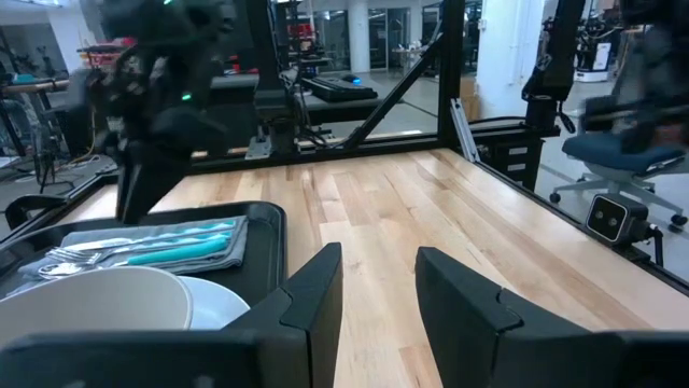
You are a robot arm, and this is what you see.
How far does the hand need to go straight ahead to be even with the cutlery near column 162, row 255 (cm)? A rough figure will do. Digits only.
26
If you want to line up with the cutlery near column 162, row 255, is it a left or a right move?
left
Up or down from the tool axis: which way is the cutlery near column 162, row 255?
down
